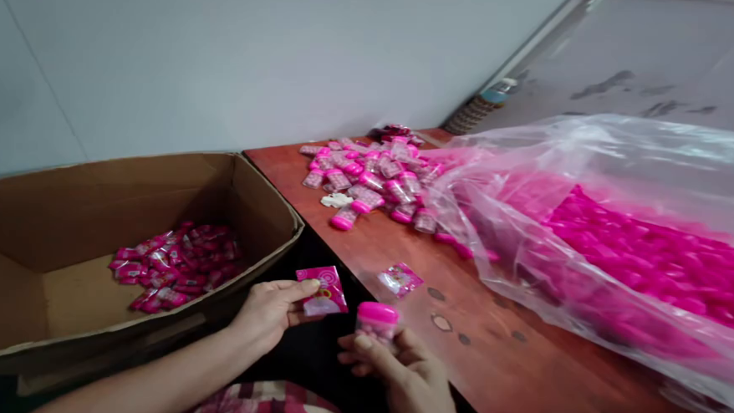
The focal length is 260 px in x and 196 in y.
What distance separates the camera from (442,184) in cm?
58.5

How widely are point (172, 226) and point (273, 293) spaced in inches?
23.37

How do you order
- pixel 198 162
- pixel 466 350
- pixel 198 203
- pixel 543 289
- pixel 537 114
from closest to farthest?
1. pixel 466 350
2. pixel 198 162
3. pixel 543 289
4. pixel 198 203
5. pixel 537 114

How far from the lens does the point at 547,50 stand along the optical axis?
951mm

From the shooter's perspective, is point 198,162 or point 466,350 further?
point 198,162

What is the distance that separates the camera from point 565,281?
0.550 metres

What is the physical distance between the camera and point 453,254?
57.7cm

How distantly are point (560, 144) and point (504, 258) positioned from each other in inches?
10.73

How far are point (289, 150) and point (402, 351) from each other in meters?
0.547

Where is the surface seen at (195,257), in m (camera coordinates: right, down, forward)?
(-0.477, 0.201, 0.643)

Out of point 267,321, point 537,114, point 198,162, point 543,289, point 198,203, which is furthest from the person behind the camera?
point 537,114

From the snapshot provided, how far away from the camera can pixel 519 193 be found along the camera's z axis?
0.583 meters

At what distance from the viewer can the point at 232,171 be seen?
573 millimetres

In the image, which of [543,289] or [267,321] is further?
[543,289]

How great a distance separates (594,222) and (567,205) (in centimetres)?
10.7

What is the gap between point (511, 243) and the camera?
540mm

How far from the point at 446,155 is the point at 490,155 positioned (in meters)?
0.076

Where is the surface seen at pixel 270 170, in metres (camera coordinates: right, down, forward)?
(-0.210, -0.108, 0.549)

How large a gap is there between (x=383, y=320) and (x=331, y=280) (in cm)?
7.4

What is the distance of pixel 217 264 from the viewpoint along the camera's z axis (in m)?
0.664

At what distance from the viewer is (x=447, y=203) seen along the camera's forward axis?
0.572m

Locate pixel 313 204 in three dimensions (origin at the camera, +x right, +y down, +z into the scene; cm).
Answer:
(-10.7, -0.4, 51.9)
